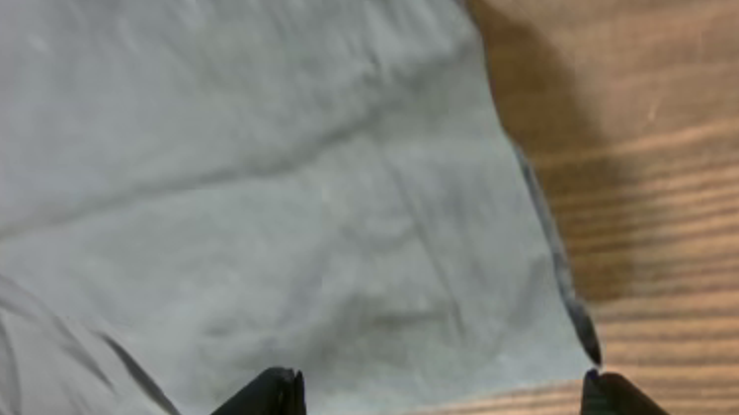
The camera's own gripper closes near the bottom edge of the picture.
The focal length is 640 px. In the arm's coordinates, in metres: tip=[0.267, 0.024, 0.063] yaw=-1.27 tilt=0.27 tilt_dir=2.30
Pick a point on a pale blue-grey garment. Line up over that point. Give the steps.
Pale blue-grey garment: at (174, 186)
Going straight down, the gripper lands at: (520, 152)
Error right in the image ~ -0.106 m
Error up in the image ~ -0.029 m
Image right, in the arm's axes = (cos(yaw), sin(yaw)) = (cos(-1.27), sin(-1.27)) = (0.296, -0.955)
Image up, in the arm's axes = (-sin(yaw), cos(yaw)) = (0.955, 0.296)
Move = error right * image right + error up * image up = -0.106 * (0.296, -0.955) + (-0.029) * (0.955, 0.296) = (-0.059, 0.093) m
Goal = tip + move = (0.267, 0.024) + (-0.059, 0.093) = (0.208, 0.117) m
Length of the move = sqrt((-0.059)**2 + 0.093**2) = 0.110 m
Lined up before the move (within 0.02 m)? 0.110 >= 0.02, so no
